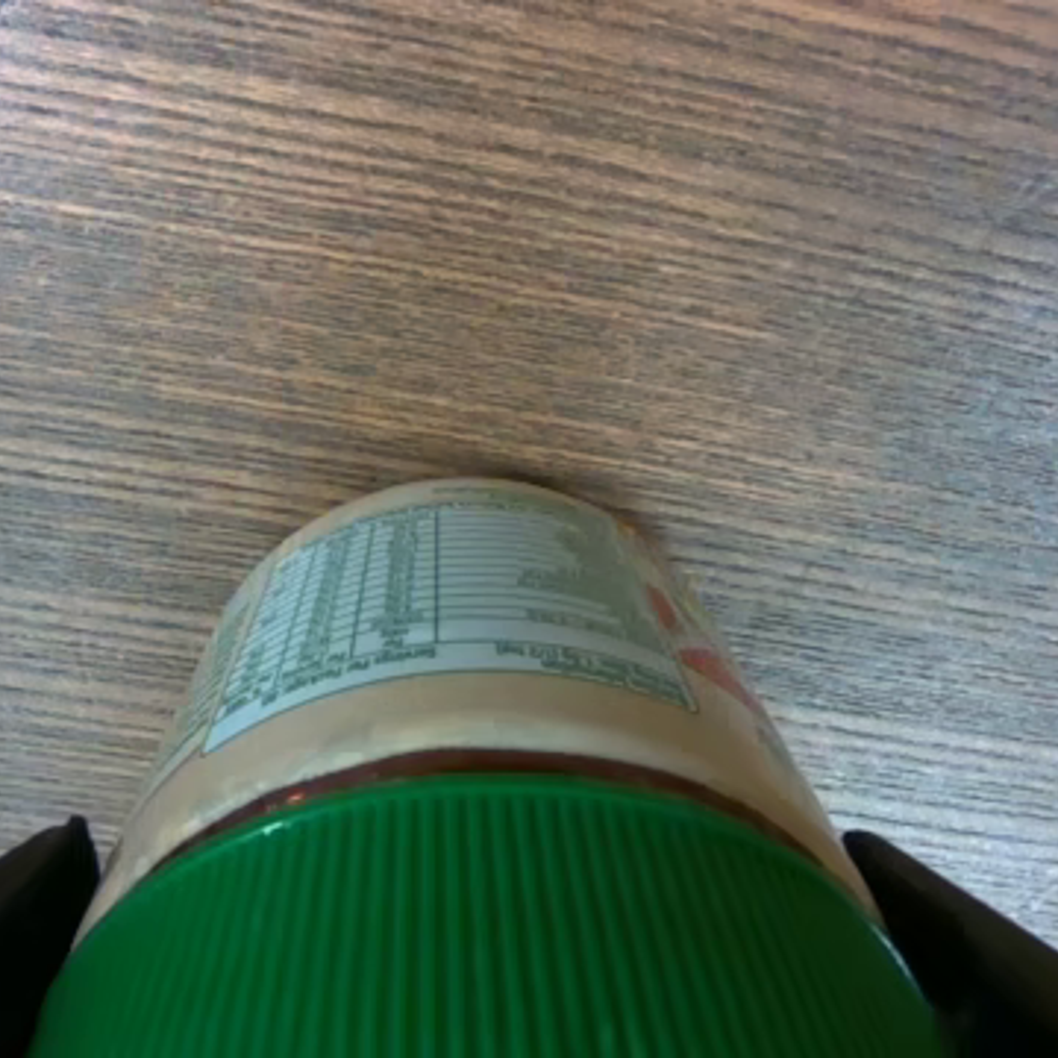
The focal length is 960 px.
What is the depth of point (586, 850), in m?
0.061
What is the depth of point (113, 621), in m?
0.124
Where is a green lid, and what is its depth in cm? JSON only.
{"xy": [512, 915], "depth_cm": 5.7}
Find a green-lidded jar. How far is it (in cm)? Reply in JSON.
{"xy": [480, 850], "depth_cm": 6.0}
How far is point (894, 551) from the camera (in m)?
0.123
